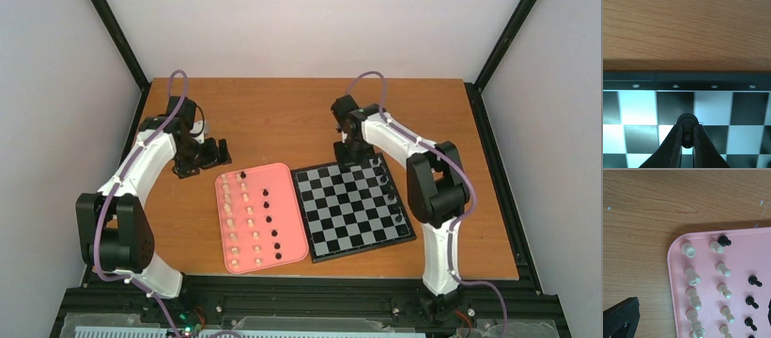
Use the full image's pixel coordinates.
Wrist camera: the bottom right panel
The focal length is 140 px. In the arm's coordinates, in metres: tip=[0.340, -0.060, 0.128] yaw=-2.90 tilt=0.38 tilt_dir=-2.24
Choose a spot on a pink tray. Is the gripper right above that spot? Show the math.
Pink tray: pixel (769, 258)
Spot straight below the gripper: (680, 264)
Error right in the image ~ 0.154 m
Error up in the image ~ -0.002 m
Image right, in the arm's axes = (cos(yaw), sin(yaw)) = (cos(-2.90), sin(-2.90)) = (-0.971, -0.239)
Image up, in the arm's axes = (-sin(yaw), cos(yaw)) = (0.239, -0.971)
Move = error right * image right + error up * image up = 0.154 * (-0.971, -0.239) + (-0.002) * (0.239, -0.971) = (-0.150, -0.035) m
New position = tip + move = (0.340, -0.060) + (-0.150, -0.035) = (0.190, -0.095) m
Distance to move = sqrt((-0.150)**2 + (-0.035)**2) = 0.154 m
Lined up (within 0.02 m)? 0.154 >= 0.02, so no
